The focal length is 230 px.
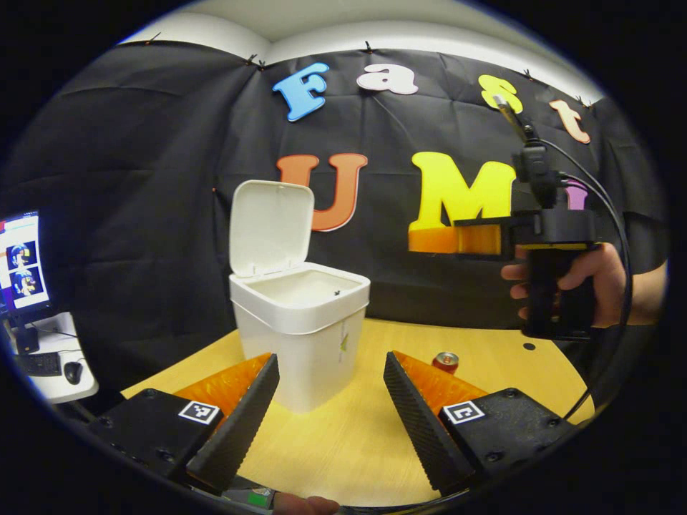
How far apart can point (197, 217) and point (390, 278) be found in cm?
71.8

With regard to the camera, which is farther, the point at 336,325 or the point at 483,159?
the point at 483,159

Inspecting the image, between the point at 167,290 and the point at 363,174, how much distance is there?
810 millimetres

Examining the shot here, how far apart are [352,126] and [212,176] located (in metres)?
0.545

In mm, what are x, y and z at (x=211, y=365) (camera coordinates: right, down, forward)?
(-319, 295, 430)

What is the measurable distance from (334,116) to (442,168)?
1.376ft

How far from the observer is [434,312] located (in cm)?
69.2

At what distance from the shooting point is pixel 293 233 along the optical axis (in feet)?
1.484

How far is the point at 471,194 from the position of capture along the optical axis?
1.905 feet

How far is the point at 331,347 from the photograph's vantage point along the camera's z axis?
1.083 ft

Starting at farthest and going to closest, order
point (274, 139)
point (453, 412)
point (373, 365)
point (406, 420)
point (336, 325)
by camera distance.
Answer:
point (274, 139) > point (373, 365) > point (336, 325) > point (406, 420) > point (453, 412)

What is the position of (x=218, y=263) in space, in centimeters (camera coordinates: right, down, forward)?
(-48.9, 2.4, 80.3)

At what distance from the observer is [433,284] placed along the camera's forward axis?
660 millimetres

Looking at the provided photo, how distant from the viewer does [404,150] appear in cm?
62.1

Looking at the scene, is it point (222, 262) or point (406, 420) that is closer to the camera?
point (406, 420)

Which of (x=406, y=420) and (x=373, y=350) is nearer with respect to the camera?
(x=406, y=420)

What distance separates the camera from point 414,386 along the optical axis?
0.311 feet

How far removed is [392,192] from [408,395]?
0.642 metres

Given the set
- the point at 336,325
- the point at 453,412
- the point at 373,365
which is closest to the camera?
the point at 453,412

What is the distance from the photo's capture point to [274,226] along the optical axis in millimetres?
410

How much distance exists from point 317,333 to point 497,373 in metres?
0.491

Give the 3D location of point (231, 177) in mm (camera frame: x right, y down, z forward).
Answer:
(-406, -338, 718)

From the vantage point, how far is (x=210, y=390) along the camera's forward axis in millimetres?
81
